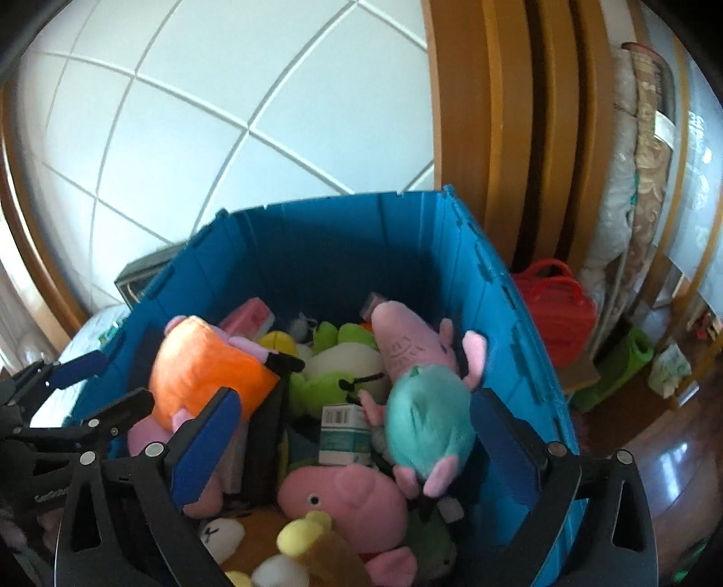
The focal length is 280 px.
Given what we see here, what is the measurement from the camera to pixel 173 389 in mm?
181

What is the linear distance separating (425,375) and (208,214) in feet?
2.339

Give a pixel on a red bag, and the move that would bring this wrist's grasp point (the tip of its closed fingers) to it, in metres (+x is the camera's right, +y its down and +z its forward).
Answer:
[556,306], offset (0.468, -0.038, 0.402)

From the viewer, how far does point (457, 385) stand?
0.712ft

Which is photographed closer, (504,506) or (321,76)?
(504,506)

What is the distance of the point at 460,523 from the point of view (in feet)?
0.621

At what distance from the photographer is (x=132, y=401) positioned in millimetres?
115

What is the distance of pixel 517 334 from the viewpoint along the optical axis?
6.88 inches

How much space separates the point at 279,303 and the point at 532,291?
22.19 inches

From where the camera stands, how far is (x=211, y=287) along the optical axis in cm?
38.6

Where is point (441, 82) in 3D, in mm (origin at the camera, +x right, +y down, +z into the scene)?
(167, -438, 393)

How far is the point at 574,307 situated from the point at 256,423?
2.266 feet

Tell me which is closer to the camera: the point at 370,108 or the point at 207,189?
the point at 370,108

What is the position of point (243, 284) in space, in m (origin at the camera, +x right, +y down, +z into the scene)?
(-0.201, -0.040, 0.474)

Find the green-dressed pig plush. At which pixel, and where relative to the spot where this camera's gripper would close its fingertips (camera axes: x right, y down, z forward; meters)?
(424, 407), offset (0.051, 0.039, 0.068)

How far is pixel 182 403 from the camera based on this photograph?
179 mm

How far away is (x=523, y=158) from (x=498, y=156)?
5.9 cm

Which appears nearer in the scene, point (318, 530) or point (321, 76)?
point (318, 530)

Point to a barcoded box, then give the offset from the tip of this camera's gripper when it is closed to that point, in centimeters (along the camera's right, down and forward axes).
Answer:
[342,433], offset (-1.3, 7.6, 10.0)

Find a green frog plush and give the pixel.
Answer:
(334,361)

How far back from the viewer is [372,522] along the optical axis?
0.165 metres
